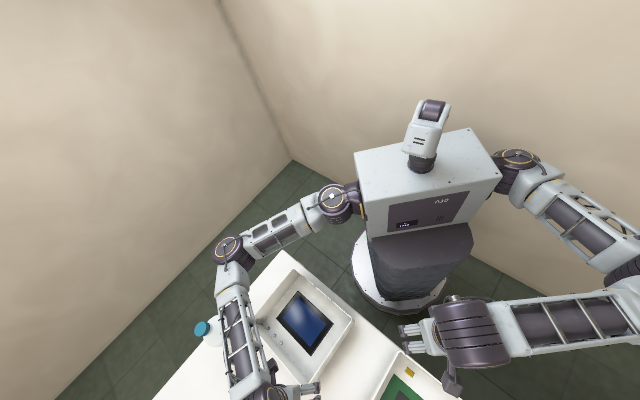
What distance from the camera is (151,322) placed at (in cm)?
183.9

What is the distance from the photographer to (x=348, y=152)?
64.17 inches

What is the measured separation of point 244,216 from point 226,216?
161 millimetres

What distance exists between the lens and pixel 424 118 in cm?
47.5

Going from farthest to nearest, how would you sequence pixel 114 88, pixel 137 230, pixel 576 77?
1. pixel 137 230
2. pixel 114 88
3. pixel 576 77

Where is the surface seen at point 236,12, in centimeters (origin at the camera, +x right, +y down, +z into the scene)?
(-47.4, -106.5, 129.6)

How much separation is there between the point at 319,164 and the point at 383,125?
3.176 ft

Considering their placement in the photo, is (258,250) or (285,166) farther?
(285,166)

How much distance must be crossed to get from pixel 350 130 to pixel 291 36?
58.3 centimetres

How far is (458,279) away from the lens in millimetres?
1528

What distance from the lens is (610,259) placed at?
0.439 meters

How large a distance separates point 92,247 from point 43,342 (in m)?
0.710

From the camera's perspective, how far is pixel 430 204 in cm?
63.8

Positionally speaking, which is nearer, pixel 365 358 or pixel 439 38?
pixel 439 38

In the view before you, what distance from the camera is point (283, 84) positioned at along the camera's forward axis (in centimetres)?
152.5

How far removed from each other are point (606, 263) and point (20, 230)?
7.152 feet

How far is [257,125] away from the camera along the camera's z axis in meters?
1.919

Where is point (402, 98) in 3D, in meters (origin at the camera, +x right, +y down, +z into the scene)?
(0.365, -0.449, 1.008)

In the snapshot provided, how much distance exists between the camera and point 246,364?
0.463 m

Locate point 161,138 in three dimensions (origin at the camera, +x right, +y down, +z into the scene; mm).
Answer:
(-992, -385, 1428)

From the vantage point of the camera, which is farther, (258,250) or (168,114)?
(168,114)

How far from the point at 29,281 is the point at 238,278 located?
1.557m

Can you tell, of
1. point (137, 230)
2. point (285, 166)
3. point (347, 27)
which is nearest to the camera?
point (347, 27)
